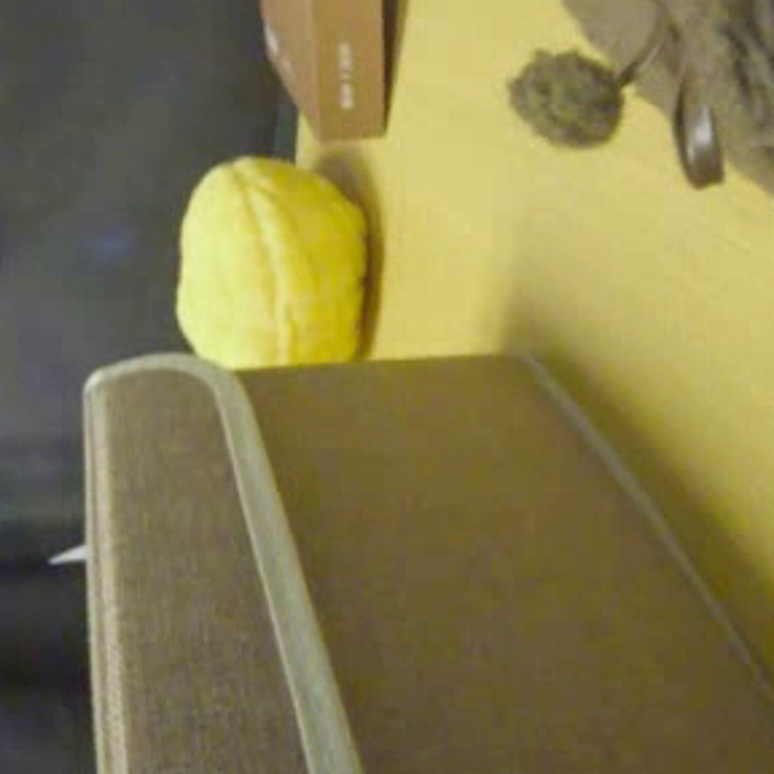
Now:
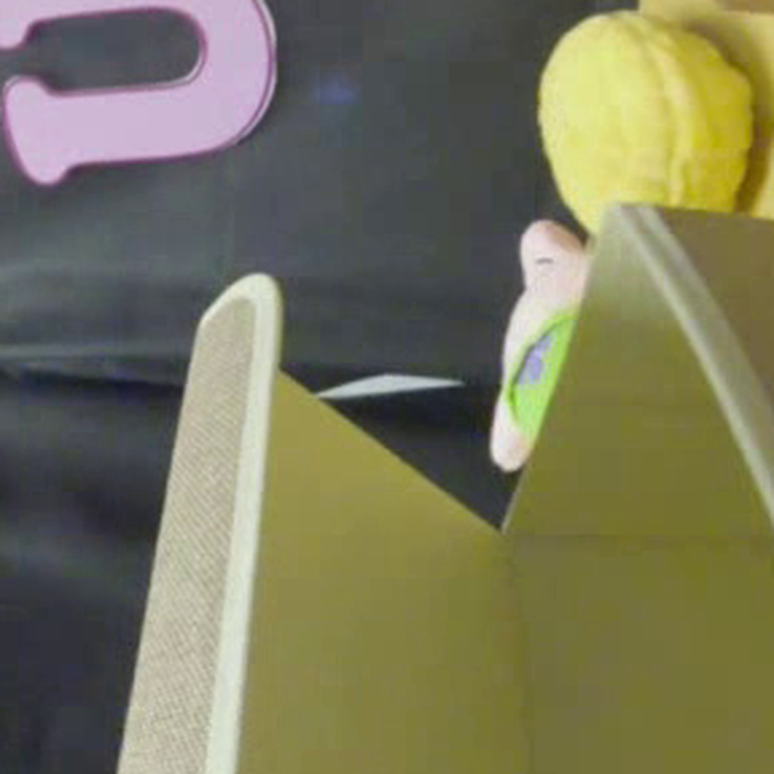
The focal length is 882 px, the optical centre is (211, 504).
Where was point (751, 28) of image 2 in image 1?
[363, 156]
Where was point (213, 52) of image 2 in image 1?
out of view
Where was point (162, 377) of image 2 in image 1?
out of view
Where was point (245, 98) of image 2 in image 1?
out of view
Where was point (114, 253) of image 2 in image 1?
out of view
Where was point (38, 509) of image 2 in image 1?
out of view
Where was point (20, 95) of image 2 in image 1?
out of view
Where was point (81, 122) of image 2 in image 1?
out of view
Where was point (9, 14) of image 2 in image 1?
out of view
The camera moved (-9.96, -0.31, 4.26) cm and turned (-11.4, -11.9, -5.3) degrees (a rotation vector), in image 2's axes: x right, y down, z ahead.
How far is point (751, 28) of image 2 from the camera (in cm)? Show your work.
In image 1: (363, 156)
Lens distortion: too large to triangulate
Estimated depth ≈ 37.3 cm
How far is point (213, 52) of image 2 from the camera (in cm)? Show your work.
In image 1: out of view, so can't triangulate
Estimated depth ≈ 80.1 cm
